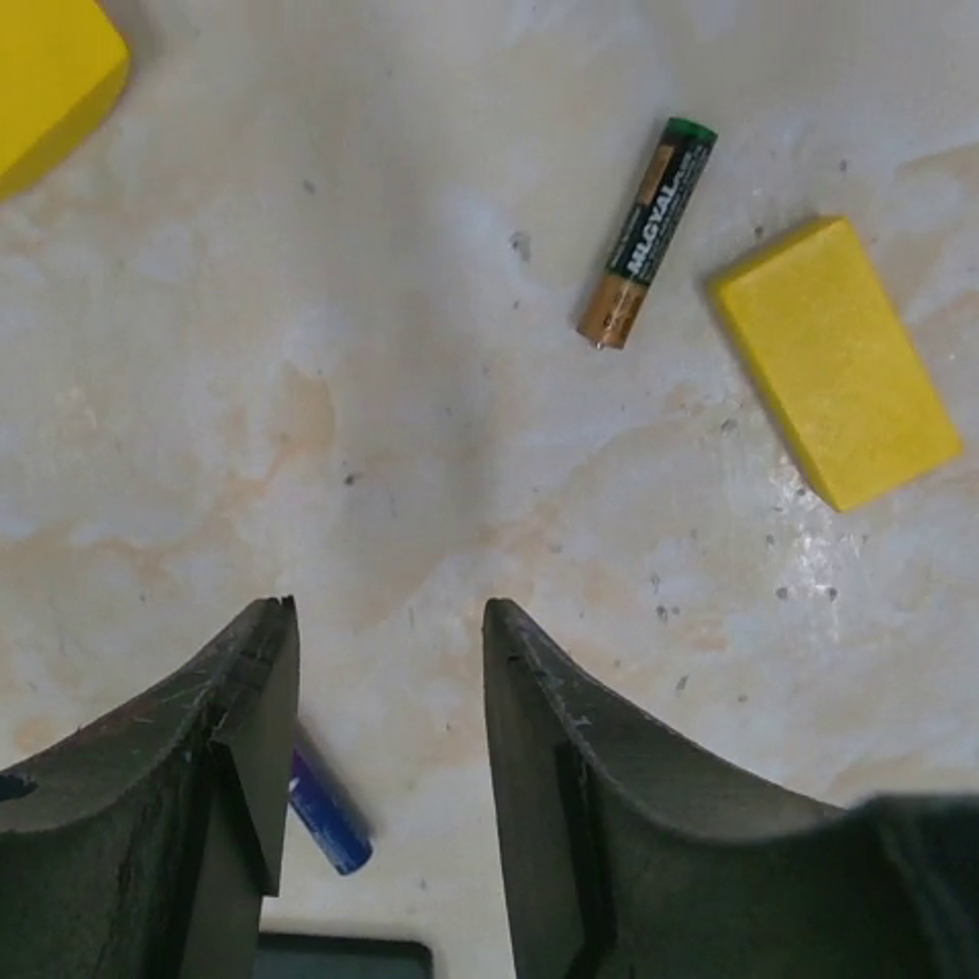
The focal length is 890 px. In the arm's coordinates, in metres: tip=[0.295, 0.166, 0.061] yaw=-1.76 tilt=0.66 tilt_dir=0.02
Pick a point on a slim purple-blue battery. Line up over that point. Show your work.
Slim purple-blue battery: pixel (329, 808)
Going straight down, the gripper lands at: (424, 542)
Error right in the picture ≈ -0.022 m
Error up in the picture ≈ -0.065 m
Picture right, in the arm's axes = (cos(yaw), sin(yaw)) = (cos(-1.76), sin(-1.76)) = (-0.188, -0.982)
Picture up, in the arm's axes = (-sin(yaw), cos(yaw)) = (0.982, -0.188)
Move = error right · picture right + error up · picture up = -0.022 · (-0.188, -0.982) + (-0.065) · (0.982, -0.188) = (-0.060, 0.034) m
New position = tip + move = (0.295, 0.166) + (-0.060, 0.034) = (0.235, 0.200) m
Distance to move = √((-0.060)² + 0.034²) = 0.069 m
Already lined up (within 0.02 m)? 0.069 ≥ 0.02, so no
